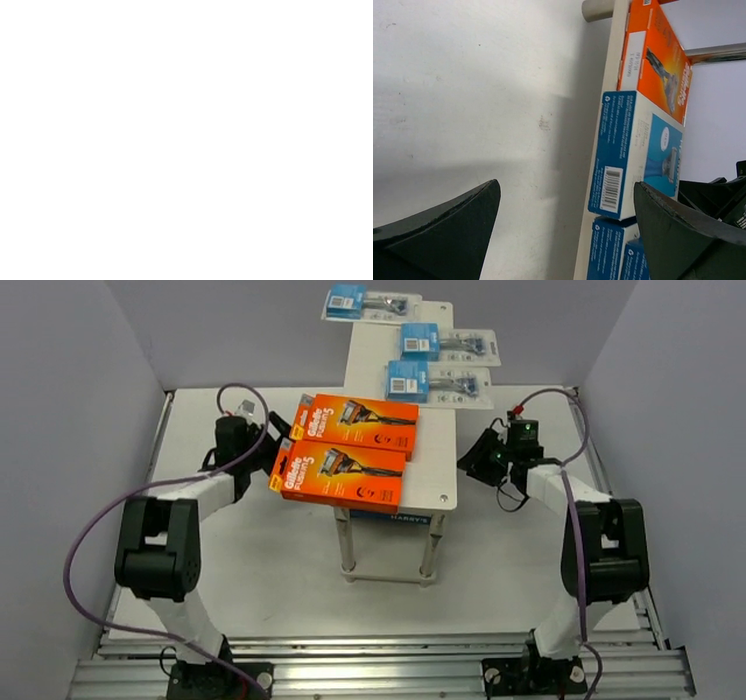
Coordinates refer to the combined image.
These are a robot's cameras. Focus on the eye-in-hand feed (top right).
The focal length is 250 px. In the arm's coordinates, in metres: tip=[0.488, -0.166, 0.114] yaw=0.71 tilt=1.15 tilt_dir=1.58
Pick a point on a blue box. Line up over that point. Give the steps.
Blue box: pixel (638, 154)
Spot straight below the gripper: (472, 168)
Gap right in the image ≈ 0.103 m
Gap up in the image ≈ 0.011 m
Image right, in the arm's axes = (cos(yaw), sin(yaw)) = (cos(0.71), sin(0.71)) = (0.758, 0.652)
Image up, in the arm's axes = (-sin(yaw), cos(yaw)) = (-0.652, 0.758)
Move = gap right * image right + gap up * image up = 0.103 * (0.758, 0.652) + 0.011 * (-0.652, 0.758) = (0.071, 0.075) m
Target = tip + move = (0.488, -0.166) + (0.071, 0.075) = (0.559, -0.091) m
Distance to move = sqrt(0.071^2 + 0.075^2) = 0.103 m
Lined up before moving (within 0.02 m)? 0.103 >= 0.02, so no
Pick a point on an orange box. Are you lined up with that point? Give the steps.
Orange box: pixel (657, 53)
Spot straight below the gripper: (472, 168)
Gap right in the image ≈ 0.159 m
Gap up in the image ≈ 0.113 m
Image right, in the arm's axes = (cos(yaw), sin(yaw)) = (cos(0.71), sin(0.71)) = (0.758, 0.652)
Image up, in the arm's axes = (-sin(yaw), cos(yaw)) = (-0.652, 0.758)
Move = gap right * image right + gap up * image up = 0.159 * (0.758, 0.652) + 0.113 * (-0.652, 0.758) = (0.047, 0.189) m
Target = tip + move = (0.488, -0.166) + (0.047, 0.189) = (0.535, 0.023) m
Distance to move = sqrt(0.047^2 + 0.189^2) = 0.195 m
Lined up (within 0.02 m)? 0.195 >= 0.02, so no
